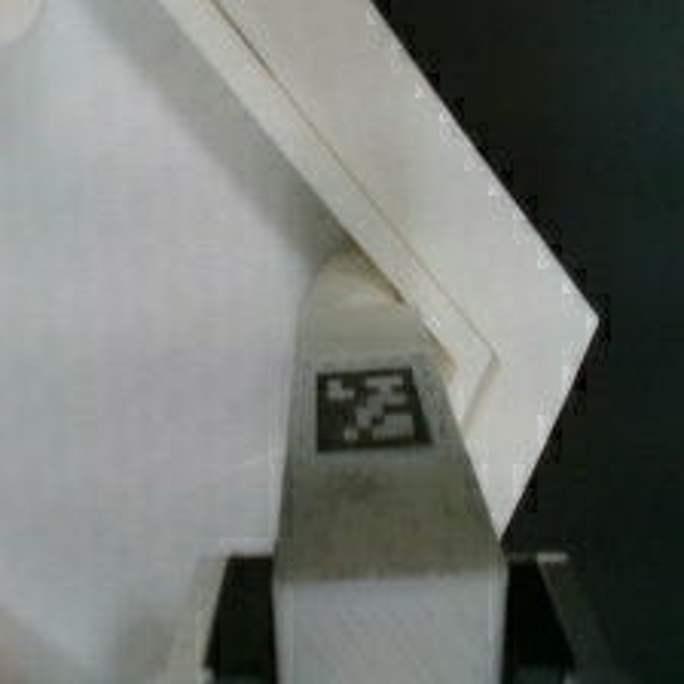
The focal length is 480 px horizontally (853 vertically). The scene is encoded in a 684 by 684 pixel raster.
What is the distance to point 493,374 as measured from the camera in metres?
0.129

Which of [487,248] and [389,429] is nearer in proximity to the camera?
[389,429]

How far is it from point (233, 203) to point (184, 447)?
1.84 inches

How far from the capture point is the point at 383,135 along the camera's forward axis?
4.49 inches

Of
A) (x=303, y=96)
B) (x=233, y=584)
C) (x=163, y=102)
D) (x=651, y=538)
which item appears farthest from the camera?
(x=651, y=538)

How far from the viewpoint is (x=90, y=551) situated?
0.154 m

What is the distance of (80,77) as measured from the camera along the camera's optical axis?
0.130m

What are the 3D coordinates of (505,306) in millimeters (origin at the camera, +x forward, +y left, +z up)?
(126, -41, 4)

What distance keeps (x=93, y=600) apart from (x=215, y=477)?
47mm

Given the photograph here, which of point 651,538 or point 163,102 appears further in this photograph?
point 651,538

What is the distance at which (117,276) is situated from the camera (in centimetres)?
14.0

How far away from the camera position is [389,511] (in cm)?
6.7

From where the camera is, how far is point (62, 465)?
14.8cm

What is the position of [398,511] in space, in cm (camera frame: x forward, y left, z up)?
(6.7, -0.7, -1.4)

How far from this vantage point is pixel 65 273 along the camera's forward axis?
13.8 centimetres

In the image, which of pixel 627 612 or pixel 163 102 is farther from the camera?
pixel 627 612

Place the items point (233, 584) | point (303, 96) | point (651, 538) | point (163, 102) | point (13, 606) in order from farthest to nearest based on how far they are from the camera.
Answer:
1. point (651, 538)
2. point (13, 606)
3. point (163, 102)
4. point (303, 96)
5. point (233, 584)

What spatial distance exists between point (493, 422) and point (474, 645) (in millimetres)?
74

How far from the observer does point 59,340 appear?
14.1cm

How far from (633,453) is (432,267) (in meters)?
0.099

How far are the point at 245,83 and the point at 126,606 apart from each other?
108 mm

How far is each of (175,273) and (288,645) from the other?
96mm

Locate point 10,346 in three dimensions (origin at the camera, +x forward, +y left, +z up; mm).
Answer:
(140, 98, -2)
